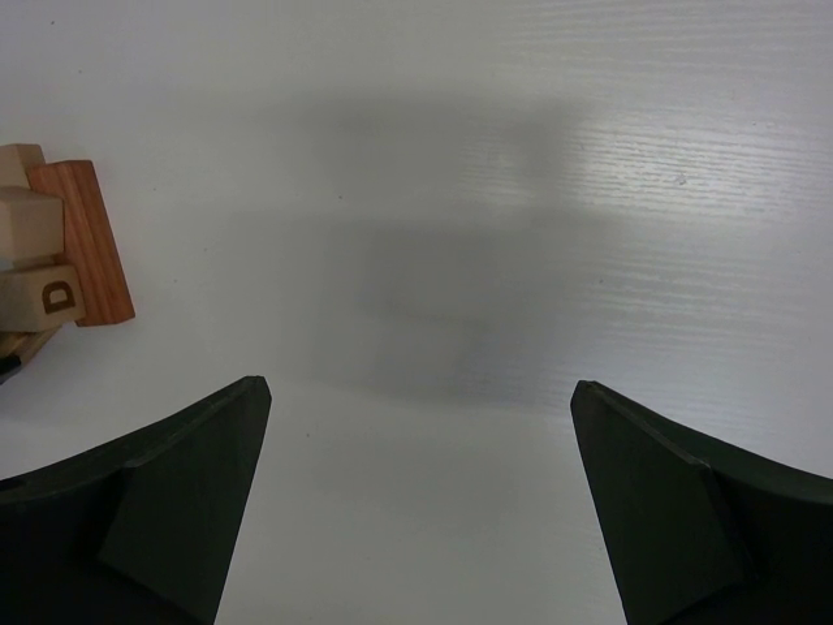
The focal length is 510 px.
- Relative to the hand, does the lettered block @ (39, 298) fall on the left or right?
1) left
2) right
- 1
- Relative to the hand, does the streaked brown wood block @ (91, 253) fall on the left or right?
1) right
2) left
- 2
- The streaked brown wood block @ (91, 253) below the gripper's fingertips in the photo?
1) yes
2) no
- 2
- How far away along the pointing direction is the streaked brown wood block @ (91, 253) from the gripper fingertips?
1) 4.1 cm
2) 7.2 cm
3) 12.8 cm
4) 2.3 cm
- 3
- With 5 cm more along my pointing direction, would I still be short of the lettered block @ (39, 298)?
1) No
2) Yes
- 2
